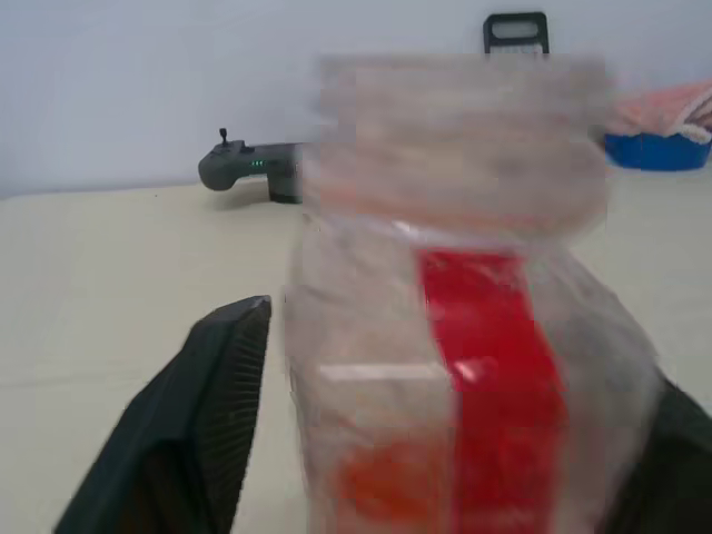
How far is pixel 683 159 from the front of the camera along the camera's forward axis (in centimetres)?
52.4

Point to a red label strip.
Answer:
(490, 366)

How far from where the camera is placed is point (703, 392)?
0.671ft

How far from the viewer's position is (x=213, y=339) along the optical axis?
0.240ft

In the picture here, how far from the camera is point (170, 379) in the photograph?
0.215 feet

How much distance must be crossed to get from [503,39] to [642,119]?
194 millimetres

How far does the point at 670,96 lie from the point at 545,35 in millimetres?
167

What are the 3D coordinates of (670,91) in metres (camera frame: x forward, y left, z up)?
(0.529, -0.385, 0.218)

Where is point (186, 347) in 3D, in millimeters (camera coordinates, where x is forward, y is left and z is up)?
(72, 28, -13)

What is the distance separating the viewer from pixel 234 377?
0.238ft

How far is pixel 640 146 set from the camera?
0.534m

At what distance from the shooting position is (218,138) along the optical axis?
55.4cm

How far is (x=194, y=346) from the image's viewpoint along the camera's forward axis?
0.072 metres

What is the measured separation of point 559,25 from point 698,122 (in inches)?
8.13
